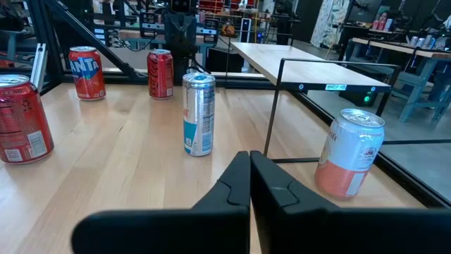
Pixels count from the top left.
Suppose the planner flips the frame vertically. Which side, left or right, holds the silver lid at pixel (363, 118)? -> Right.
On a round trip from its current spot to the silver lid and back, does the gripper's outbound leg head left in the camera view? -> No.
